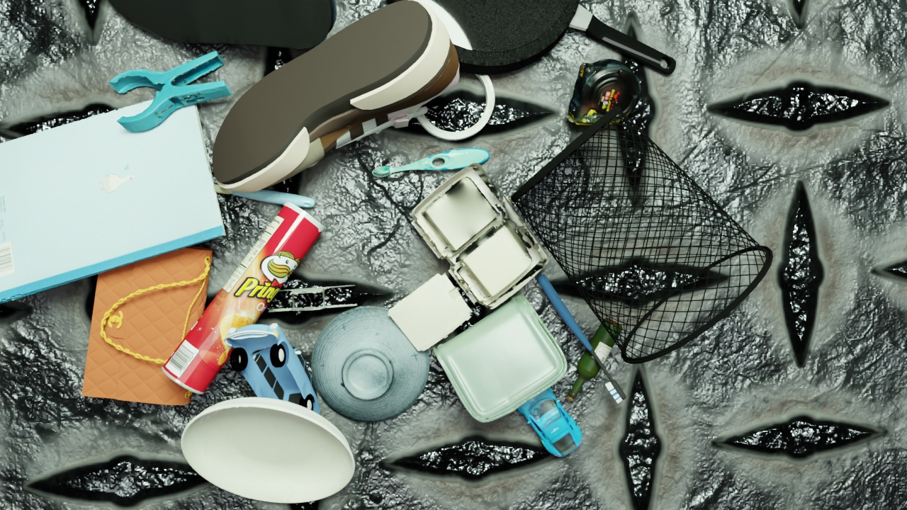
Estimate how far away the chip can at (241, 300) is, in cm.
69.1
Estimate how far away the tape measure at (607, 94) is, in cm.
72.0
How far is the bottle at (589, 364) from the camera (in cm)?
75.6
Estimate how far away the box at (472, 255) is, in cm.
72.2
